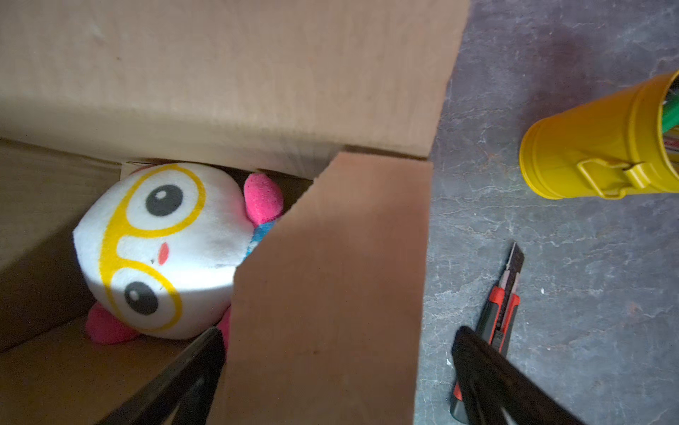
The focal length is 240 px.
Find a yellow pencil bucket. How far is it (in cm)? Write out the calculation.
Position in the image: (592, 151)
Opposite edges: (597, 99), (608, 198)
Span in the image = √((608 − 597)² + (198 − 99)²) = 100 px
True span ≈ 8.6 cm
Depth = focal length × true span ÷ span in the image = 240 × 8.6 ÷ 100 = 20.6 cm
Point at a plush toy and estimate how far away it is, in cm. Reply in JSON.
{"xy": [166, 236], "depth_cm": 14.7}
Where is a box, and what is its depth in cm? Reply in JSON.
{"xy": [178, 77], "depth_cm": 5.8}
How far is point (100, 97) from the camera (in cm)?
6.1
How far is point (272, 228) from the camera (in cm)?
7.3
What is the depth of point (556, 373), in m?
0.29
